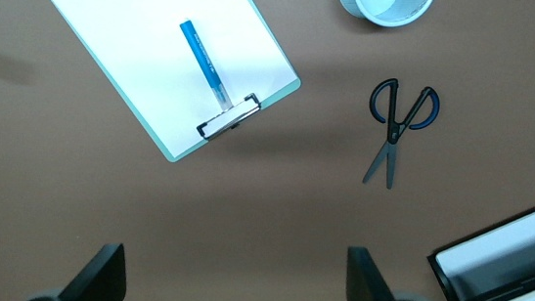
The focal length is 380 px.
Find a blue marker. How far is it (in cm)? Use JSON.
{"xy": [187, 26], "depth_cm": 48.6}
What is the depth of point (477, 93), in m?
0.526
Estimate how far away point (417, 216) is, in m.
0.579
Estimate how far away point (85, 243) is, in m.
0.590
